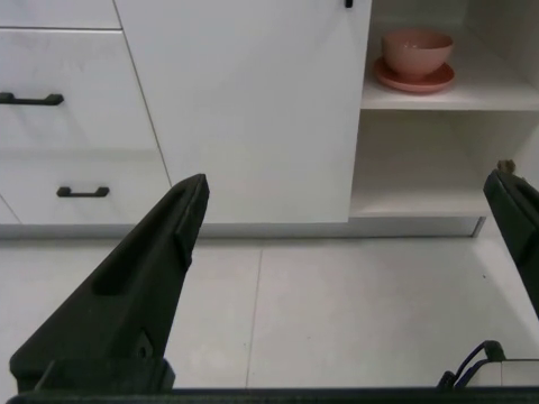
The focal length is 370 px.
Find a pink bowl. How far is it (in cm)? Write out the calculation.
Location: (422, 56)
Opposite edges: (383, 54), (449, 54)
Span in pixels = 449 - 383 = 66 px
True span ≈ 12.8 cm
Distance from the camera = focal length · true span / span in pixels = 370 · 12.8 / 66 = 71.8 cm
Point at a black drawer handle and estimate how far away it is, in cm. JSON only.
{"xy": [6, 99], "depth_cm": 62.3}
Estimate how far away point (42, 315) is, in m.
0.789
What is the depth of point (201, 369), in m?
0.716
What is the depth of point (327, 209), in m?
0.844
